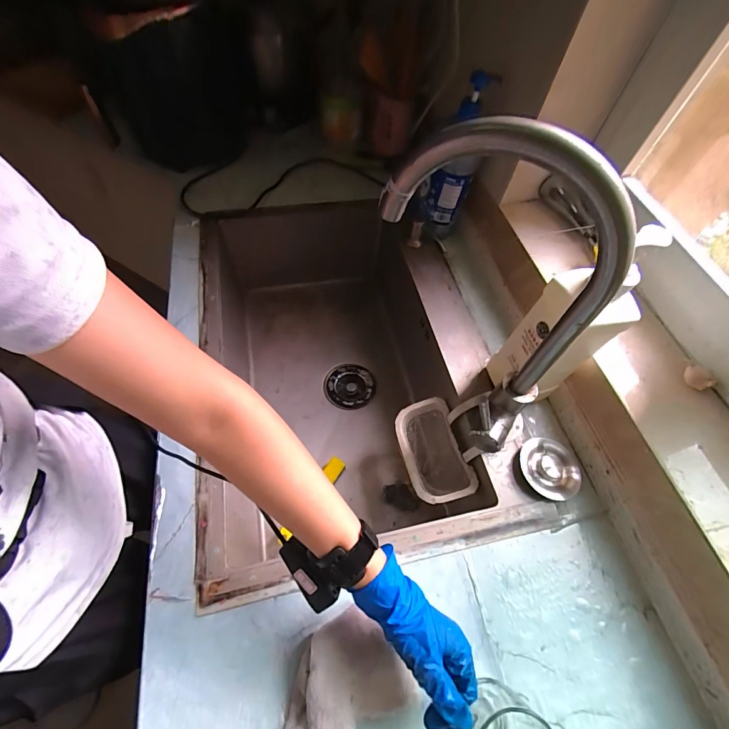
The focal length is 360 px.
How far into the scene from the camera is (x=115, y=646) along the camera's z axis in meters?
0.411

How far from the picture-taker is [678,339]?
1.545 feet

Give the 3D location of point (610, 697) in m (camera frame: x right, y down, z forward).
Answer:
(0.264, 0.357, 0.389)

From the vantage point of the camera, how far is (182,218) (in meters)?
0.753

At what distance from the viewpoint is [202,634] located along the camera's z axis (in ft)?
1.298

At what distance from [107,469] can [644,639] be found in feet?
2.077

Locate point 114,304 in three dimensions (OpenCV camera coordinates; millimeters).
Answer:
(-150, -36, 217)

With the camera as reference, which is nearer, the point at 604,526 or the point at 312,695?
the point at 312,695

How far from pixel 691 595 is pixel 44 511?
0.648 metres

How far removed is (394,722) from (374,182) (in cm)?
90.1

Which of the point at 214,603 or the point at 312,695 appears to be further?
the point at 214,603

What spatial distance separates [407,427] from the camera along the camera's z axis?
608 mm

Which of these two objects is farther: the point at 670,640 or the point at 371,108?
the point at 371,108

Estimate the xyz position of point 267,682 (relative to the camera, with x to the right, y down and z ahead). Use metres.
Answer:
(-0.102, 0.332, 0.378)

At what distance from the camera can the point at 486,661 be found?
1.297ft

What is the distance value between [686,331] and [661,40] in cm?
36.5

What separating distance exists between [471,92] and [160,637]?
0.792 metres

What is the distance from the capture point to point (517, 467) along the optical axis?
0.507m

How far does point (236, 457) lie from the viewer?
278 mm

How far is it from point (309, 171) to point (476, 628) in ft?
2.860

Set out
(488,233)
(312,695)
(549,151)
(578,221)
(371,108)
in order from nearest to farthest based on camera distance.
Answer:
(549,151) → (312,695) → (578,221) → (488,233) → (371,108)

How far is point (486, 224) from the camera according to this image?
2.142 ft

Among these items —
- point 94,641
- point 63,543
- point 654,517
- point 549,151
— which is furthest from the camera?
point 654,517
